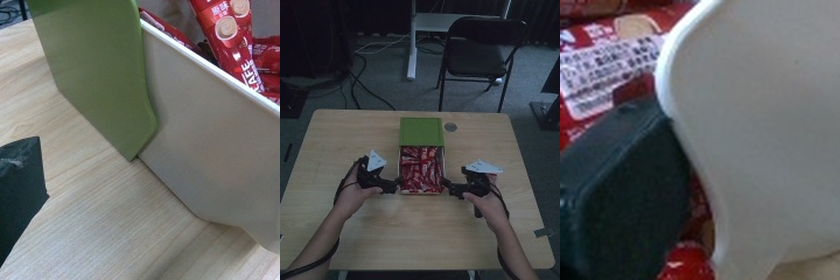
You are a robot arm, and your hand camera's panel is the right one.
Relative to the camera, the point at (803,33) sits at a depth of 11cm.
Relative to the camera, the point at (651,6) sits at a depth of 19cm.
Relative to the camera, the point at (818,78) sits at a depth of 12cm.
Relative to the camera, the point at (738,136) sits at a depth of 10cm.
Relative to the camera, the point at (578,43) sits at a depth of 15cm.
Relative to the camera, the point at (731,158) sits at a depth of 10cm.
